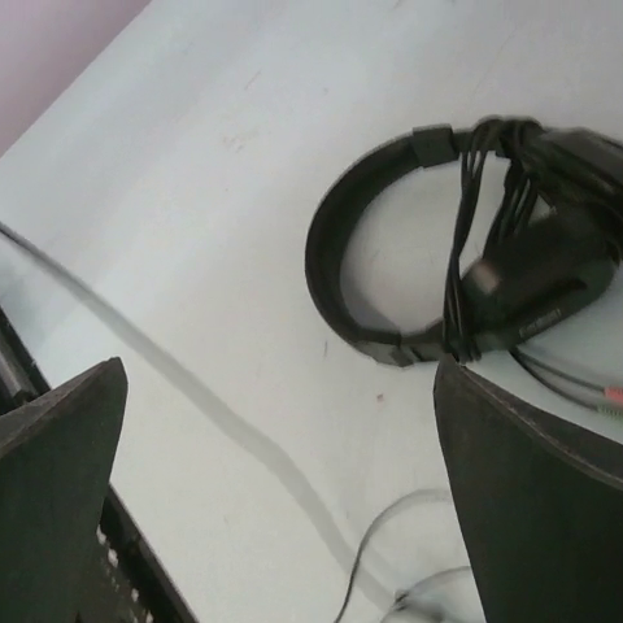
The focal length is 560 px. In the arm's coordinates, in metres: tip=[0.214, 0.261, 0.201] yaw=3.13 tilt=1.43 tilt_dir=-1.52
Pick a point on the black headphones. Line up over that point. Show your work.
Black headphones: at (540, 273)
Spot straight below the gripper: (425, 503)
Error right in the picture ≈ 0.079 m
Error up in the picture ≈ 0.086 m
Picture right, in the arm's axes = (cos(yaw), sin(yaw)) = (cos(3.13), sin(3.13)) = (-1.000, 0.012)
Picture up, in the arm's axes = (-sin(yaw), cos(yaw)) = (-0.012, -1.000)
Move = error right * picture right + error up * picture up = 0.079 * (-1.000, 0.012) + 0.086 * (-0.012, -1.000) = (-0.080, -0.085) m
New position = tip + move = (0.214, 0.261) + (-0.080, -0.085) = (0.134, 0.176) m
Length of the move = sqrt((-0.080)^2 + (-0.085)^2) = 0.117 m
Already lined up (within 0.02 m)? 0.117 >= 0.02, so no
